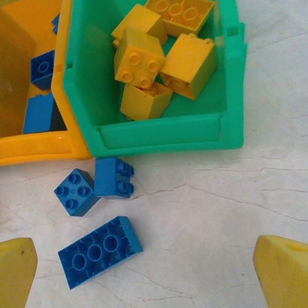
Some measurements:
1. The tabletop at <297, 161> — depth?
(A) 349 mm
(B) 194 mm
(B)
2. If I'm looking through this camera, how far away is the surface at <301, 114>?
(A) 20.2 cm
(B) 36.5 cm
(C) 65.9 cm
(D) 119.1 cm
(A)
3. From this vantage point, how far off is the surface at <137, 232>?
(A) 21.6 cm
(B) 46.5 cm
(A)
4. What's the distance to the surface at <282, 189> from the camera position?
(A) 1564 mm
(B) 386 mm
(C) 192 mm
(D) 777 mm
(C)
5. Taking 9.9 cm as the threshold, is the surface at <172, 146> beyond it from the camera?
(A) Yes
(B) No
(A)
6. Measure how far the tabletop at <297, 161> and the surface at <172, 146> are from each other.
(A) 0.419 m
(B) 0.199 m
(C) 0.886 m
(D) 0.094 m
(D)
